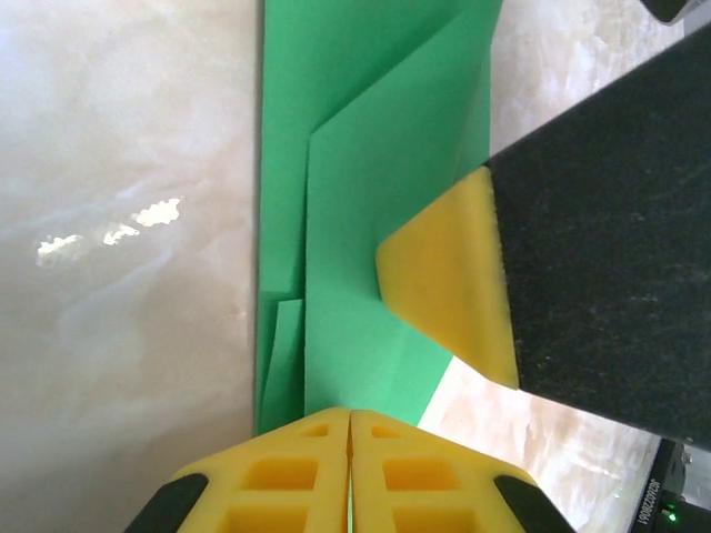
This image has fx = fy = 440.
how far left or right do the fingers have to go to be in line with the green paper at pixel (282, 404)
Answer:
Left by 0.6 in
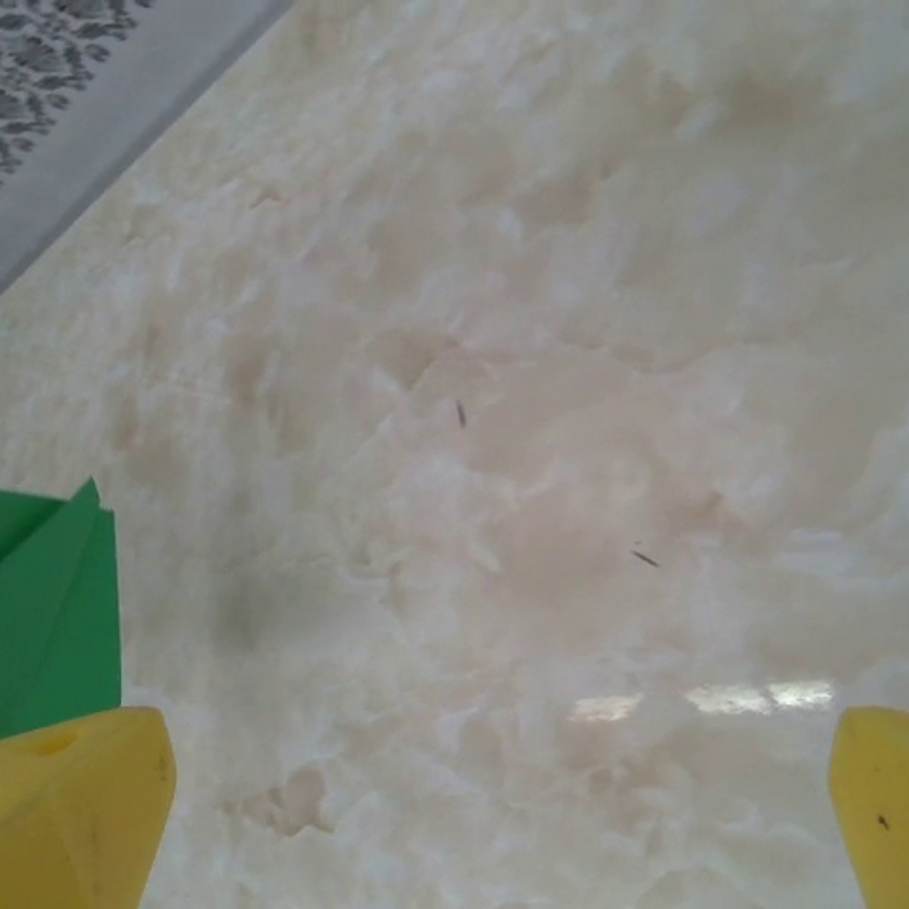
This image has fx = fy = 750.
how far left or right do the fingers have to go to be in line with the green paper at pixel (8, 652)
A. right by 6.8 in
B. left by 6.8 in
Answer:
B
